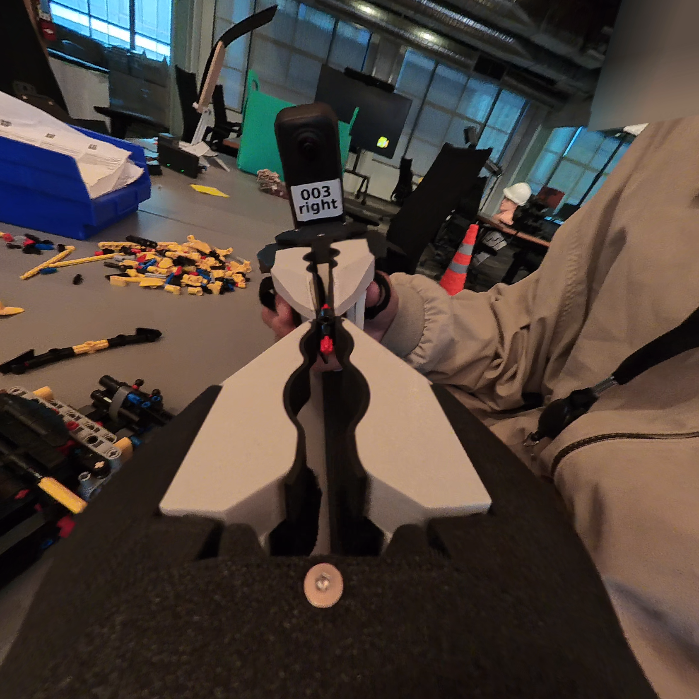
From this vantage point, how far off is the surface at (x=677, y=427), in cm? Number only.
20.4

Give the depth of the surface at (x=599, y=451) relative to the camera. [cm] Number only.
21.9

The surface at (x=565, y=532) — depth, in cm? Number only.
6.3

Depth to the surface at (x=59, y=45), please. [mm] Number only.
3973

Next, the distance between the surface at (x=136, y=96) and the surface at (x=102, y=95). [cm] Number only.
88.9

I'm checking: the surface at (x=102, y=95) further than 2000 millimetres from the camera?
yes

